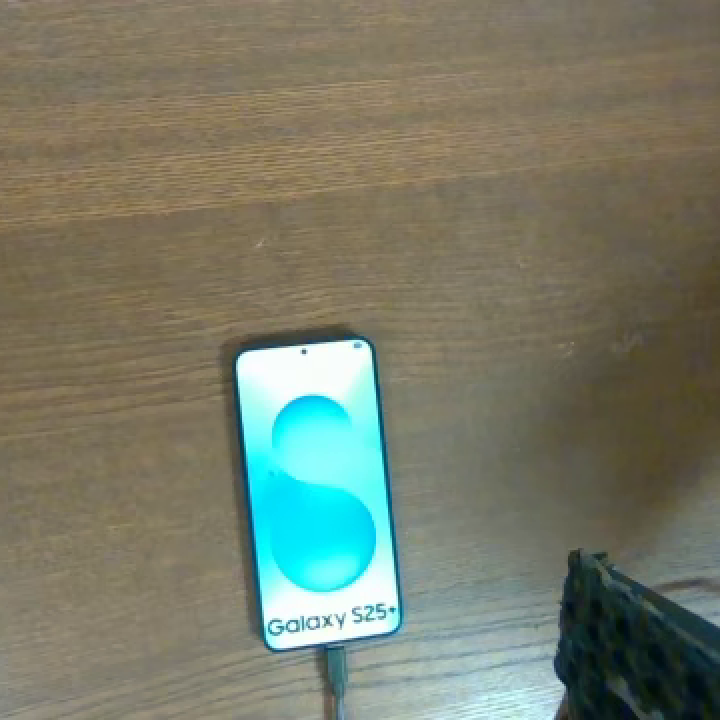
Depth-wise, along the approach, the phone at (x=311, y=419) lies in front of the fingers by 8.7in.
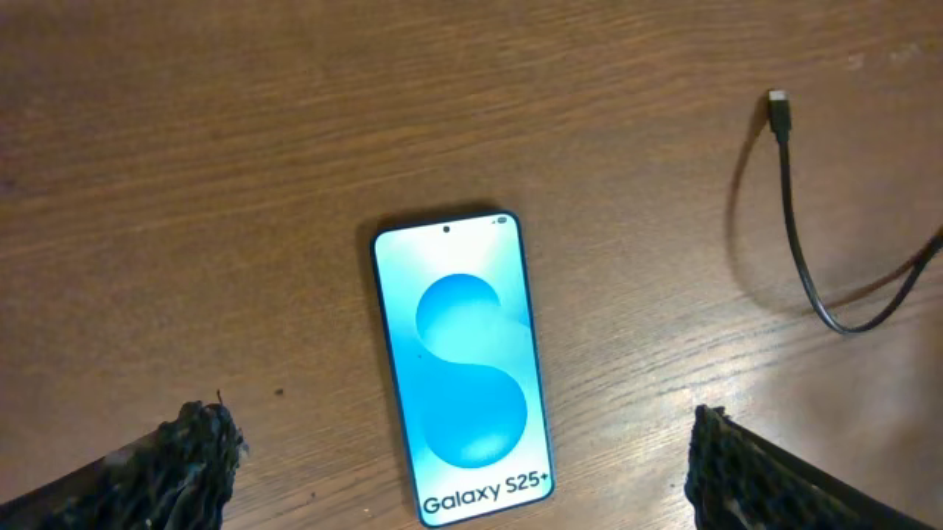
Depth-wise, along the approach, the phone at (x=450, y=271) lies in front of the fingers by 5.6in.
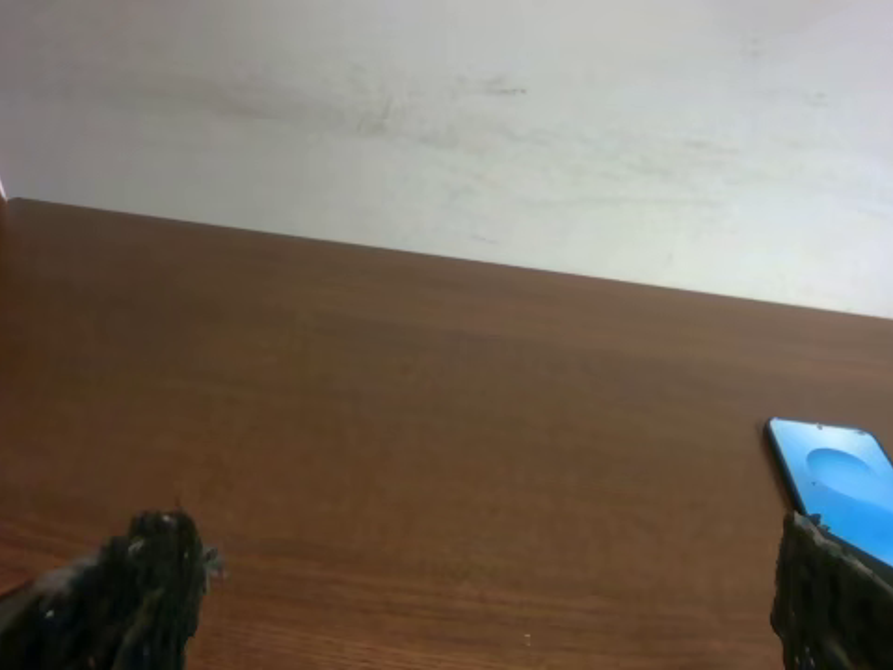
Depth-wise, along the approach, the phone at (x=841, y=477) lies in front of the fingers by 8.9in.
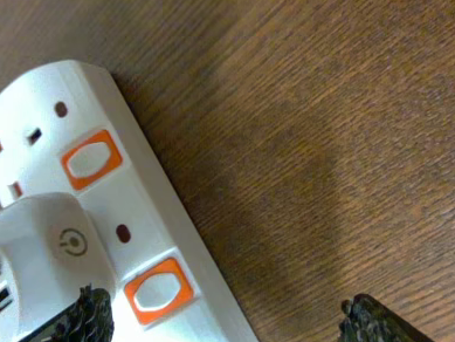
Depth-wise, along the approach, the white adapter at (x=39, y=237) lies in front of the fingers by 0.8in.
